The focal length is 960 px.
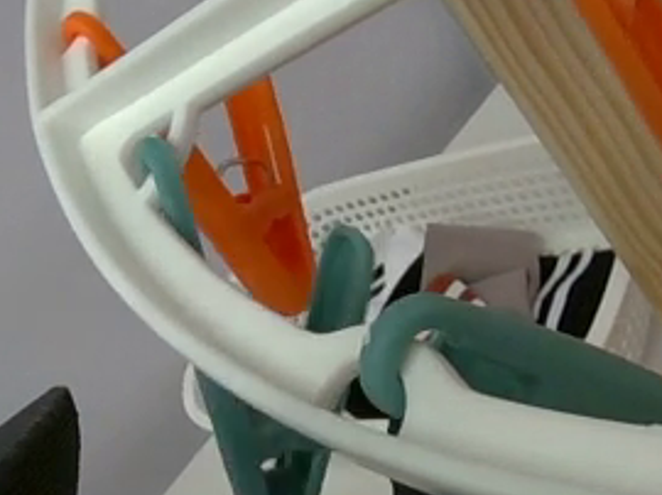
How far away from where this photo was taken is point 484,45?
0.388 metres

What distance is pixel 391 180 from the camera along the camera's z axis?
0.777 metres

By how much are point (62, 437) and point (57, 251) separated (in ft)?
2.245

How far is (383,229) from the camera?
2.673 ft

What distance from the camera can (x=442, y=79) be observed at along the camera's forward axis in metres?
0.949

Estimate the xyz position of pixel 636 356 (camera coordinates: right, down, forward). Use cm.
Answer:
(18.6, 6.8, 60.3)

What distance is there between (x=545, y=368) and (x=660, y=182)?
35.3cm

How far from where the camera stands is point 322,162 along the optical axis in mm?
897

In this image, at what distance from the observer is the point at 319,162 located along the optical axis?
896mm

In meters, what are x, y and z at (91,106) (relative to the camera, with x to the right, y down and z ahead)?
(-0.039, -0.023, 0.154)

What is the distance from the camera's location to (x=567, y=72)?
0.403 meters

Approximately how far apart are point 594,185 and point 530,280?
25.5 cm

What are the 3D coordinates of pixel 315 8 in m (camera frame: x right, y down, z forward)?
(-0.003, -0.036, 0.147)

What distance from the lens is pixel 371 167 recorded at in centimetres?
92.2

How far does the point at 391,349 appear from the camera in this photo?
11.1 cm
